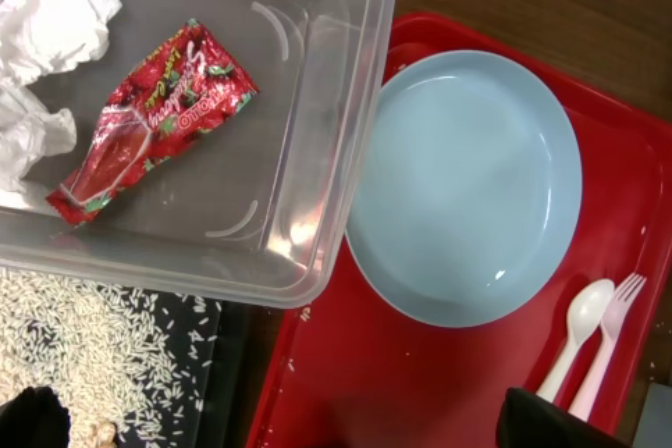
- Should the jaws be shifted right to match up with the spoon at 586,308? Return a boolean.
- true
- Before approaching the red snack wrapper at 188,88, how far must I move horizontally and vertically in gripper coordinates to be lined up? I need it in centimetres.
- To center the red snack wrapper at 188,88 on the tool axis, the gripper moves 5.5cm to the left and 4.2cm up.
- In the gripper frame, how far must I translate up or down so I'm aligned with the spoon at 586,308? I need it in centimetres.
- The gripper's vertical error to the spoon at 586,308, expressed in its own frame, is 12.3cm down.
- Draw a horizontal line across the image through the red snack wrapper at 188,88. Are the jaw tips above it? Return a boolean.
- False.
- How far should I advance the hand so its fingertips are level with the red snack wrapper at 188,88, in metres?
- About 0.207m along the axis.
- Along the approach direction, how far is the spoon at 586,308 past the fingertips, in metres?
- Looks like 0.227m.
